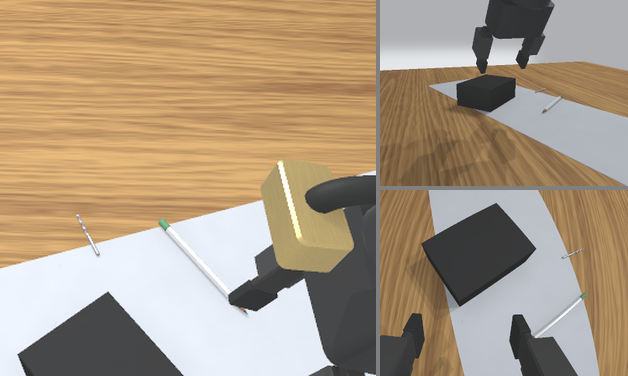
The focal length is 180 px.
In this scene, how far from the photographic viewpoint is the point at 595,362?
0.26m

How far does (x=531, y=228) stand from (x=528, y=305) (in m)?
0.13

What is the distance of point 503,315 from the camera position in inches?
9.84

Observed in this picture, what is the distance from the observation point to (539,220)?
0.31 metres

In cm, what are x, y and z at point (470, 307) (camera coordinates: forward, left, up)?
(24.3, 4.5, -3.3)

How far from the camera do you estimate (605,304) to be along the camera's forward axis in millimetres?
295

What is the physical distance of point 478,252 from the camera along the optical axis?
0.699 feet

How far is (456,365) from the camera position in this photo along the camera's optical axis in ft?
0.72

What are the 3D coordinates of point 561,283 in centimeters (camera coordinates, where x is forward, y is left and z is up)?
(28.3, -9.2, -0.2)

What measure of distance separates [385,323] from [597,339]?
0.33 meters

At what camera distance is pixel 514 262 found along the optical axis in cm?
22.0

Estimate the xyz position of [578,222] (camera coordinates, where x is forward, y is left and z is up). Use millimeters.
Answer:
(329, -149, 114)

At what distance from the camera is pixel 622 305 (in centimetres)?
30.4

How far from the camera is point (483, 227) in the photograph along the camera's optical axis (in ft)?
0.73
